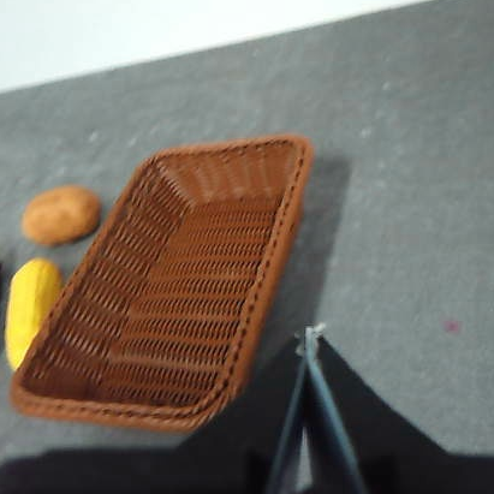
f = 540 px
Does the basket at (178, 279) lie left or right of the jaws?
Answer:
For the basket, it's left.
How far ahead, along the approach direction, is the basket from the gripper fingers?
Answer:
34.5 centimeters in the pointing direction.
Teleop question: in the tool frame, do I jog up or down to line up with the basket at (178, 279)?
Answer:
It's down.
